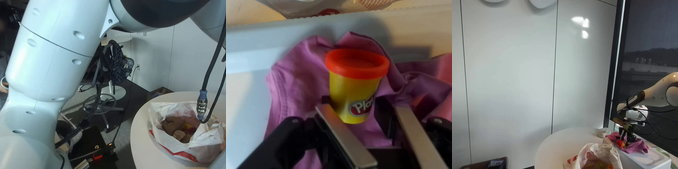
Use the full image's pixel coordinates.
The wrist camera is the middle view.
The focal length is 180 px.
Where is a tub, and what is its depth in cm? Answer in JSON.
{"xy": [351, 90], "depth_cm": 13.4}
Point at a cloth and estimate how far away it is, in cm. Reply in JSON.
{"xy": [303, 73], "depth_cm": 17.5}
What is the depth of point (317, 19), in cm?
17.3
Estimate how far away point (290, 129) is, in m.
0.10
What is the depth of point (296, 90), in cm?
17.1
